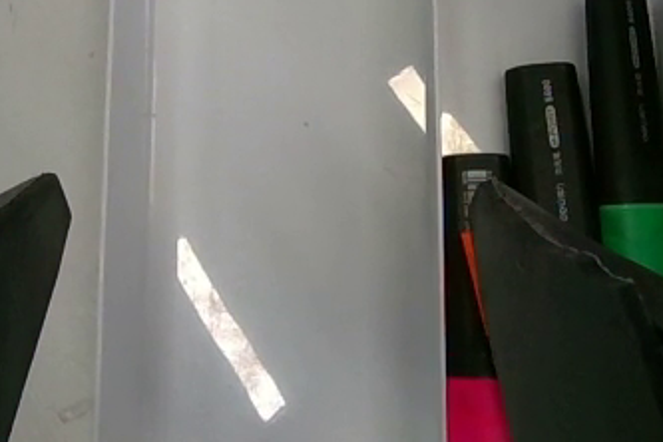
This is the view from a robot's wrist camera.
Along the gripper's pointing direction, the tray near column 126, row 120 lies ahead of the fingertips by 8.7cm.
